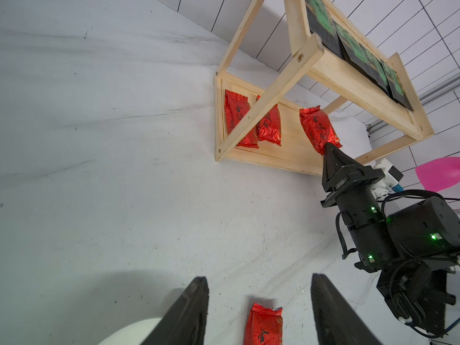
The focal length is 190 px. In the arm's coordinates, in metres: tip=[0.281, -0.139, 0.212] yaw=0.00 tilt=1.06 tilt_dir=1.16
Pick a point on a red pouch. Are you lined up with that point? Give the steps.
Red pouch: at (317, 126)
Where the gripper would land if it went straight down: (162, 278)
Error right in the picture ≈ 0.196 m
Error up in the picture ≈ 0.232 m
Picture right, in the arm's axes = (cos(yaw), sin(yaw)) = (cos(0.00), sin(0.00)) = (1.000, 0.000)
Picture up, in the arm's axes = (-sin(yaw), cos(yaw)) = (0.000, 1.000)
Move = error right · picture right + error up · picture up = 0.196 · (1.000, 0.000) + 0.232 · (0.000, 1.000) = (0.196, 0.232) m
Target = tip + move = (0.281, -0.139) + (0.196, 0.232) = (0.477, 0.093) m
Length of the move = √(0.196² + 0.232²) = 0.304 m
Lined up (within 0.02 m)? 0.304 ≥ 0.02, so no
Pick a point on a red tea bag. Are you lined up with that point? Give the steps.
Red tea bag: at (263, 327)
Where the gripper would land if it went straight down: (162, 278)
Error right in the picture ≈ 0.137 m
Error up in the picture ≈ -0.057 m
Picture right, in the arm's axes = (cos(yaw), sin(yaw)) = (cos(0.00), sin(0.00)) = (1.000, 0.000)
Picture up, in the arm's axes = (-sin(yaw), cos(yaw)) = (0.000, 1.000)
Move = error right · picture right + error up · picture up = 0.137 · (1.000, 0.000) + (-0.057) · (0.000, 1.000) = (0.137, -0.057) m
Target = tip + move = (0.281, -0.139) + (0.137, -0.057) = (0.418, -0.196) m
Length of the move = √(0.137² + (-0.057)²) = 0.148 m
Lined up (within 0.02 m)? 0.148 ≥ 0.02, so no
